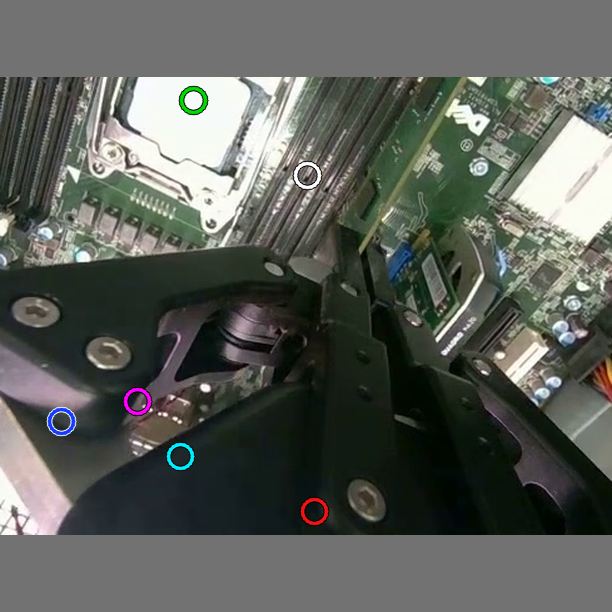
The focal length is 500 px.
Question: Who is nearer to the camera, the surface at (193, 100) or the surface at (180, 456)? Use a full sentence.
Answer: Comparing how far the surface at (193, 100) and the surface at (180, 456) are from the camera, the nearer is the surface at (180, 456).

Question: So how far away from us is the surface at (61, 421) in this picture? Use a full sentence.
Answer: The camera is separated from the surface at (61, 421) by 6.9 centimetres.

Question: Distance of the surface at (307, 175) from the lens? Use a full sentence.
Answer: The camera sees the surface at (307, 175) at a depth of 21.9 centimetres.

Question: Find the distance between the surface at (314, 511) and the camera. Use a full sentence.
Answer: The depth of the surface at (314, 511) is 6.2 centimetres.

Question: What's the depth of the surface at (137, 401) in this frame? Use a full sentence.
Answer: The estimated depth of the surface at (137, 401) from the camera is 7.2 centimetres.

